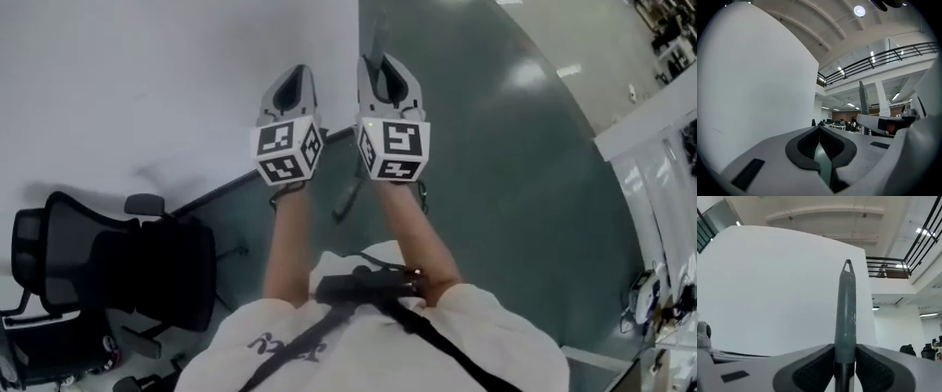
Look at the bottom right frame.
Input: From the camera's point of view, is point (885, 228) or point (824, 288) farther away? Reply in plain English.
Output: Point (885, 228).
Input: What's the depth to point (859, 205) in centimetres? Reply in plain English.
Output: 317 cm or so.
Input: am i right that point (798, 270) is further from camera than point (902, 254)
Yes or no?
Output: No.
